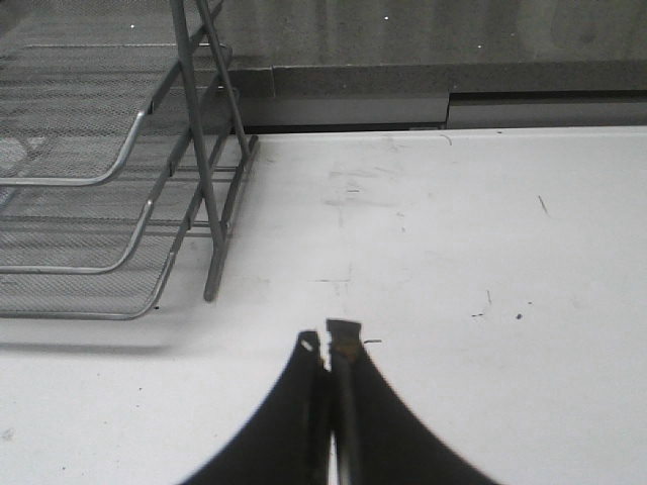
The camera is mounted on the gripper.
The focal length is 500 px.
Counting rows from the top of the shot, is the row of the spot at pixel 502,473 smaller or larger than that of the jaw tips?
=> Larger.
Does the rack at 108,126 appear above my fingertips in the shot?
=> Yes.
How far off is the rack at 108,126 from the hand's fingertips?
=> About 33.8 cm.
